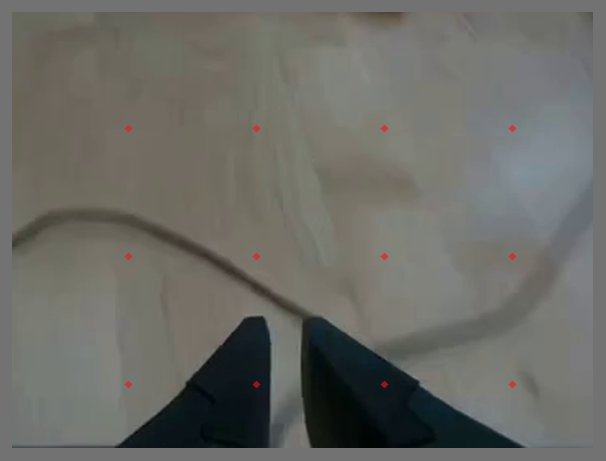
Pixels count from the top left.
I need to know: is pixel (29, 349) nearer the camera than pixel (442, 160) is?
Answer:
yep
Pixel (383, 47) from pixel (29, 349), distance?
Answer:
22.7 centimeters
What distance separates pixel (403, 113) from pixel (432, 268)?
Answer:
8.5 centimeters
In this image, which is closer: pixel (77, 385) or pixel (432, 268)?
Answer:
pixel (77, 385)
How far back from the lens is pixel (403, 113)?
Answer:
26.3 centimeters
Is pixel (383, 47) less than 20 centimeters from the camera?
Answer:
nope
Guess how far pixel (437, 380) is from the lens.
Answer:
19.0 centimeters
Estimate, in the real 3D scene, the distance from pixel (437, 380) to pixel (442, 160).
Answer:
10.5 centimeters
